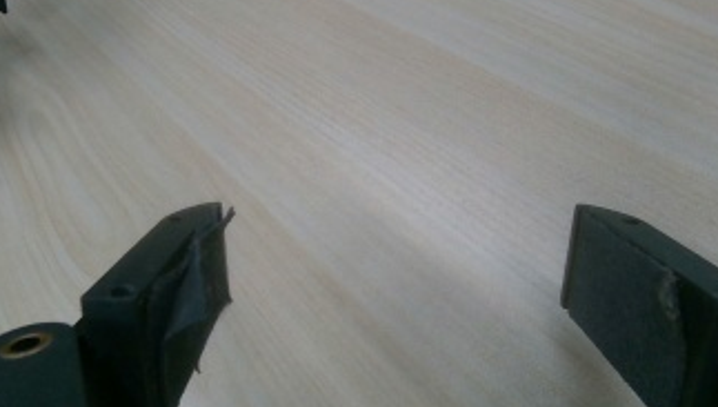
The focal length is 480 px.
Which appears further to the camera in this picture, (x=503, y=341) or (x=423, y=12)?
(x=423, y=12)

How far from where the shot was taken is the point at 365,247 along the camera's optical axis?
14.5cm

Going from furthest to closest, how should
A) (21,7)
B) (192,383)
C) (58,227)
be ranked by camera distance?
1. (21,7)
2. (58,227)
3. (192,383)

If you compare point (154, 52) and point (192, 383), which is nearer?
point (192, 383)

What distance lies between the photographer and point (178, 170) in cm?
18.3

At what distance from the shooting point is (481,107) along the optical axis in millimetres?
154

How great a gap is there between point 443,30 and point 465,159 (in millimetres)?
55

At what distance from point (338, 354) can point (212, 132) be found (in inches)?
3.99

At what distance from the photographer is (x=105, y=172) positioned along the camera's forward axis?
0.640 ft

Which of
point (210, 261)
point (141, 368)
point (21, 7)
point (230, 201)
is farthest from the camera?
point (21, 7)

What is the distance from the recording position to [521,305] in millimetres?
124

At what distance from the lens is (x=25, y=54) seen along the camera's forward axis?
259 millimetres

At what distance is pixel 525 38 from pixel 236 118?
10.8 cm

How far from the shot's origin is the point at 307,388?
131 mm

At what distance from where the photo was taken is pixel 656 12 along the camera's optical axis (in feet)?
0.492

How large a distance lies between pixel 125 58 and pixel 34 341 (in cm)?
19.7

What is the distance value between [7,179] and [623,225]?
24.3cm

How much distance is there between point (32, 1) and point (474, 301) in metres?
0.314

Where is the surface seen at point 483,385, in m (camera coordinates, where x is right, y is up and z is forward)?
(0.030, -0.044, 0.119)

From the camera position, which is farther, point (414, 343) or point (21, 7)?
point (21, 7)

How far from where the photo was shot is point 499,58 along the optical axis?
0.526ft

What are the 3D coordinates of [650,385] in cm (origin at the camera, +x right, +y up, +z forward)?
(4.5, -2.8, 7.6)

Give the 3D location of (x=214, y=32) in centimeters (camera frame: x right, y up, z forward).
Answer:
(-6.5, 7.7, 21.5)
